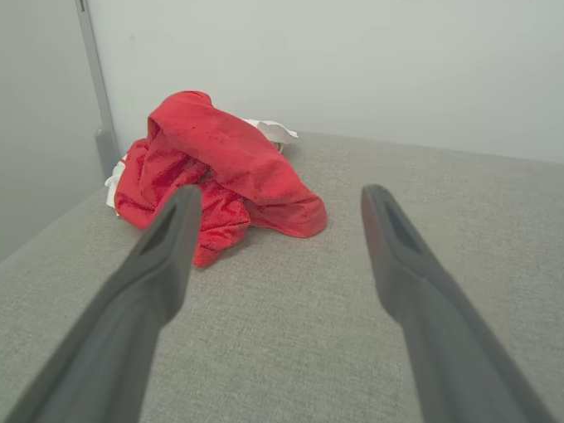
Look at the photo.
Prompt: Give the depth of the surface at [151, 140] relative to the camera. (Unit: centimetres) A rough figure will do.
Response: About 32 centimetres.

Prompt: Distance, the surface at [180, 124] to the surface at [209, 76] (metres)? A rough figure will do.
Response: About 0.52 metres.

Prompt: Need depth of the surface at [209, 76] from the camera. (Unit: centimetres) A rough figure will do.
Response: About 77 centimetres.

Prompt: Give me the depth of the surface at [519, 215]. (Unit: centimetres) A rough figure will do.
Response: About 34 centimetres.

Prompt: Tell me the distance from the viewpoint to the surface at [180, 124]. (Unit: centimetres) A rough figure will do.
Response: About 30 centimetres.

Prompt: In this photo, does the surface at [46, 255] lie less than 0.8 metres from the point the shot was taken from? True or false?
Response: True.

